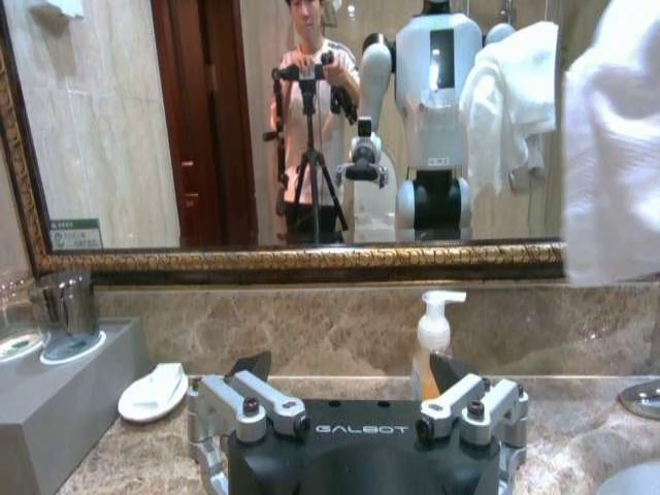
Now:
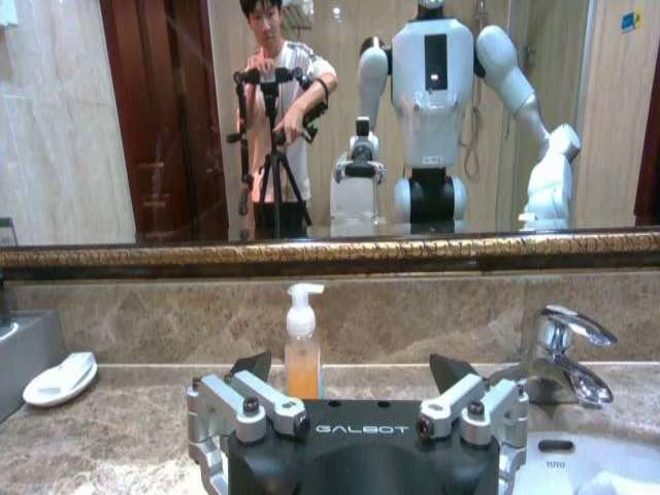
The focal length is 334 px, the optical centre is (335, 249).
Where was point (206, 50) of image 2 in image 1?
[238, 46]
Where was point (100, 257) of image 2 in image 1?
[192, 261]
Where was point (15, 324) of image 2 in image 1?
[103, 332]
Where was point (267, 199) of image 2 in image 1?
[301, 200]
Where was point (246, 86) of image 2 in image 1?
[283, 82]
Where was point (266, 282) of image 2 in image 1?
[373, 288]
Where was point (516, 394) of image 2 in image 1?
on the gripper
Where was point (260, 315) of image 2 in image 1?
[364, 323]
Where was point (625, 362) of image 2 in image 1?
out of view
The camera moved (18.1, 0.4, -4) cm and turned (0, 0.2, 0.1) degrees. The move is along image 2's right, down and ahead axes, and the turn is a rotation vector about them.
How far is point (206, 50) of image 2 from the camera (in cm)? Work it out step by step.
Same point in image 1: (238, 46)
Lens distortion: small, but non-square pixels can throw off triangulation
Estimated depth ≈ 182.0 cm
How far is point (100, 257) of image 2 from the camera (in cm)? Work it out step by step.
Same point in image 1: (192, 261)
Lens distortion: small
With the camera's turn undone = (192, 261) rotated by (0, -0.2, -0.1) degrees = (191, 261)
Parallax in x = 191 - 100 = 91 px
Pixels from centre = 191 - 335 = -144 px
Depth = (focal length · move right - pixels from centre · move ahead) / parallax = (334 · 18.1 - (-144) · (-4)) / 91 = (6045.4 - 576) / 91 = 5469.4 / 91 = 60.1 cm
